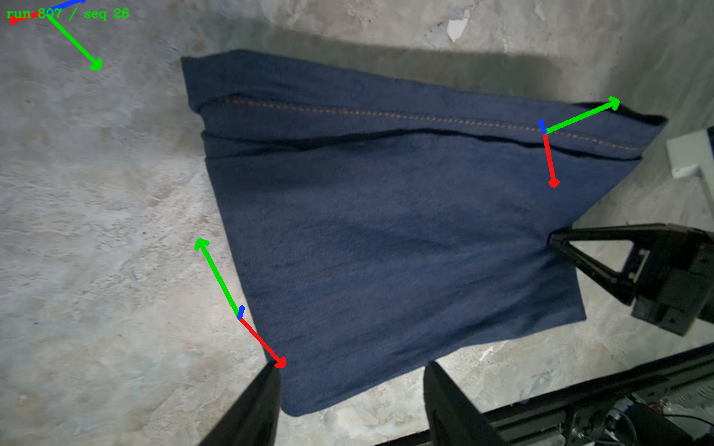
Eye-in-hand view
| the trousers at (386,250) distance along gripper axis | 11.4 centimeters |
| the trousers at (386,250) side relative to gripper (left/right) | Right |
